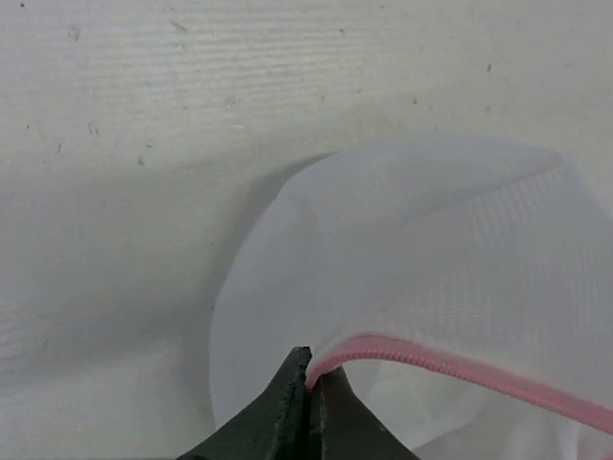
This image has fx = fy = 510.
What's the range from the camera to the spot at (x=407, y=297)? Answer in a sentence. -> I'd estimate 9 inches.
Of the spot at (x=490, y=211) and the spot at (x=199, y=76), which lies nearer to the camera? Tell me briefly. -> The spot at (x=199, y=76).
So is the spot at (x=52, y=11) further from the camera than 20 inches, would you say? Reply YES or NO. -> NO
The spot at (x=601, y=82) from the spot at (x=218, y=111), distance? Tell me briefly. -> About 8 inches apart.
